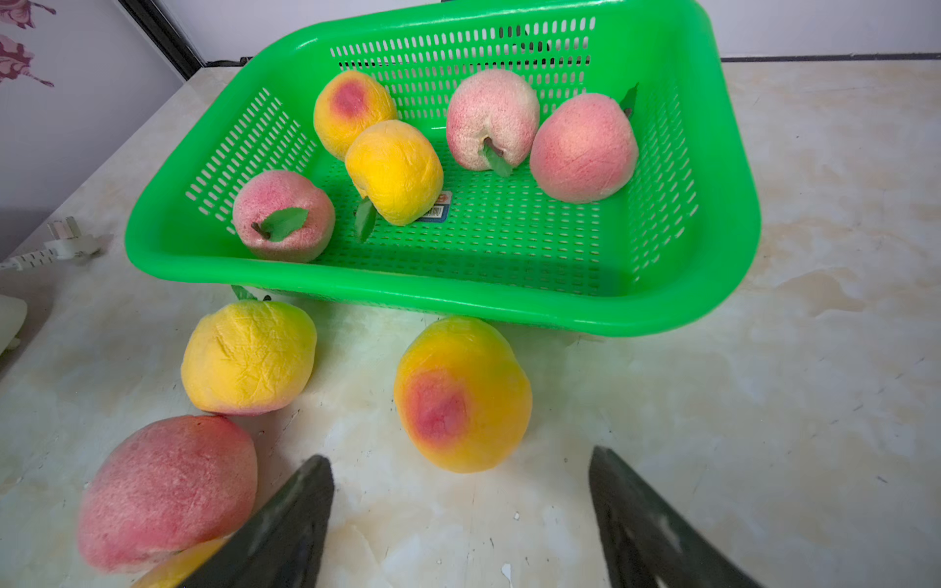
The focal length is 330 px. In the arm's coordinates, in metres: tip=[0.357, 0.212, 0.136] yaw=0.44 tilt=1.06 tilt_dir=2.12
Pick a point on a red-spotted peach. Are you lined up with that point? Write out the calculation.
Red-spotted peach: pixel (171, 488)
Going straight down, the gripper lands at: (502, 496)
Gap right in the picture ~ -0.163 m
Gap up in the picture ~ -0.001 m
Picture right, in the arm's axes = (cos(yaw), sin(yaw)) = (cos(0.44), sin(0.44)) = (0.905, 0.426)
Picture up, in the arm's axes = (-sin(yaw), cos(yaw)) = (-0.426, 0.905)
Move = gap right * picture right + gap up * picture up = -0.163 * (0.905, 0.426) + (-0.001) * (-0.426, 0.905) = (-0.147, -0.070) m
New position = tip + move = (0.357, 0.212) + (-0.147, -0.070) = (0.210, 0.142) m
Length of the move = sqrt((-0.147)**2 + (-0.070)**2) = 0.163 m
Lined up (within 0.02 m)? 0.163 >= 0.02, so no
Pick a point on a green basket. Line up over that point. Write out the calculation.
Green basket: pixel (622, 266)
Going straight down, the gripper lands at: (502, 496)
Gap right in the picture ~ 0.097 m
Gap up in the picture ~ 0.134 m
Picture right, in the arm's axes = (cos(yaw), sin(yaw)) = (cos(0.44), sin(0.44)) = (0.905, 0.426)
Picture up, in the arm's axes = (-sin(yaw), cos(yaw)) = (-0.426, 0.905)
Move = gap right * picture right + gap up * picture up = 0.097 * (0.905, 0.426) + 0.134 * (-0.426, 0.905) = (0.031, 0.163) m
New position = tip + move = (0.357, 0.212) + (0.031, 0.163) = (0.388, 0.375) m
Length of the move = sqrt(0.031**2 + 0.163**2) = 0.166 m
Lined up to begin with (within 0.02 m)? 0.166 >= 0.02, so no
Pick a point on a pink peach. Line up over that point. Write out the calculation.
Pink peach: pixel (583, 162)
Going straight down, the gripper lands at: (502, 496)
Gap right in the picture ~ 0.074 m
Gap up in the picture ~ 0.182 m
Picture right, in the arm's axes = (cos(yaw), sin(yaw)) = (cos(0.44), sin(0.44)) = (0.905, 0.426)
Picture up, in the arm's axes = (-sin(yaw), cos(yaw)) = (-0.426, 0.905)
Move = gap right * picture right + gap up * picture up = 0.074 * (0.905, 0.426) + 0.182 * (-0.426, 0.905) = (-0.011, 0.196) m
New position = tip + move = (0.357, 0.212) + (-0.011, 0.196) = (0.346, 0.408) m
Length of the move = sqrt((-0.011)**2 + 0.196**2) = 0.196 m
Lined up to begin with (within 0.02 m)? 0.196 >= 0.02, so no
